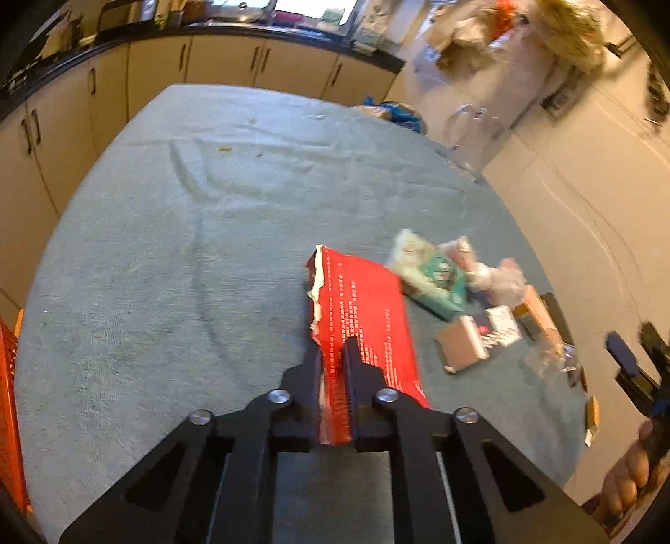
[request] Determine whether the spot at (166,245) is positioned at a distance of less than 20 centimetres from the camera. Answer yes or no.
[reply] yes
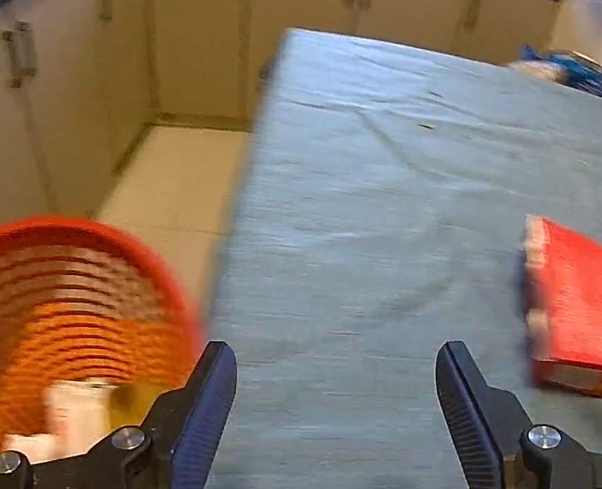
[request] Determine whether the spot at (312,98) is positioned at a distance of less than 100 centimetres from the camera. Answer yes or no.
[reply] yes
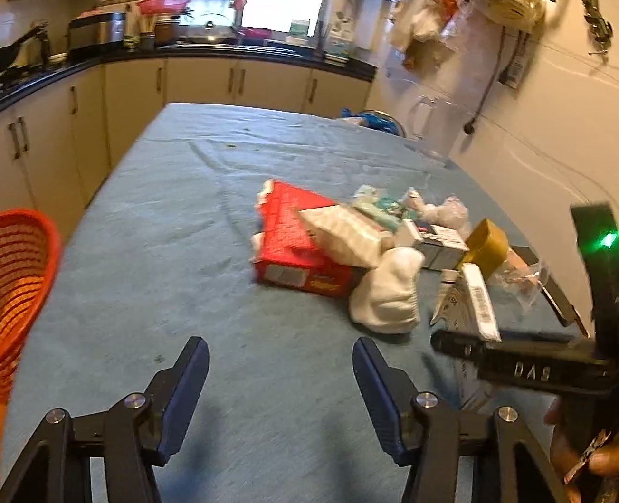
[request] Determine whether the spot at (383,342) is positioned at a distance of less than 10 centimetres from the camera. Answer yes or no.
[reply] no
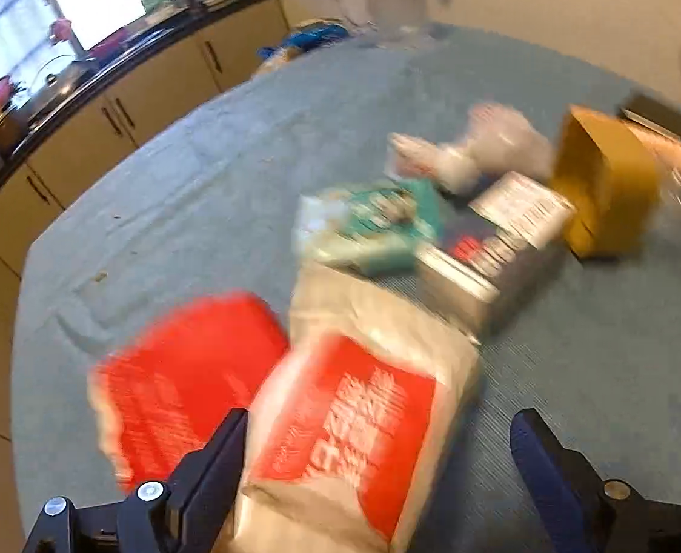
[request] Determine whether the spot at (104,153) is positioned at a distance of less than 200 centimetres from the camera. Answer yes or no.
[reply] yes
